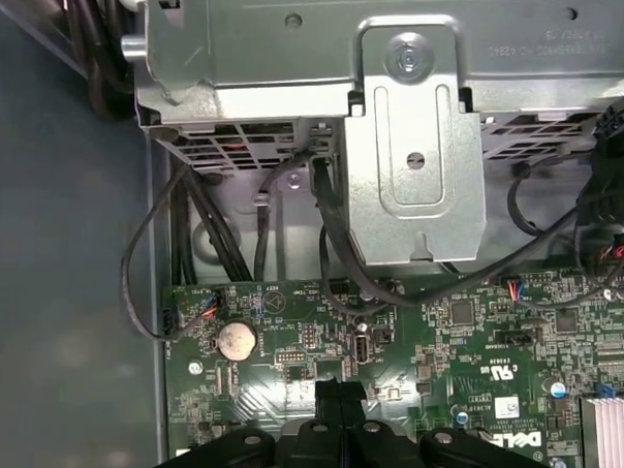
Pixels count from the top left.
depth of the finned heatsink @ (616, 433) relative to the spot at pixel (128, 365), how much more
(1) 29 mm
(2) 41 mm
1
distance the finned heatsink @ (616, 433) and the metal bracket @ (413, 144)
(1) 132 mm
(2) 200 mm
2
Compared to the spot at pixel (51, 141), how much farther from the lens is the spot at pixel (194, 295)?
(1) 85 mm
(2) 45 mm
1
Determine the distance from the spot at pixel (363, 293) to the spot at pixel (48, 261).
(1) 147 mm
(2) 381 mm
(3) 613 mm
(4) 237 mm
1
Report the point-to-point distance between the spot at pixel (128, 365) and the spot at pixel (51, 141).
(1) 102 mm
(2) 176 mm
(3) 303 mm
1
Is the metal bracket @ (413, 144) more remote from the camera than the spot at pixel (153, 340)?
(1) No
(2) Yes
1
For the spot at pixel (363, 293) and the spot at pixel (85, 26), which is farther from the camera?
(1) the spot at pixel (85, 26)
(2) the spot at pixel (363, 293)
2
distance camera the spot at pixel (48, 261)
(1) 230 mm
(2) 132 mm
2
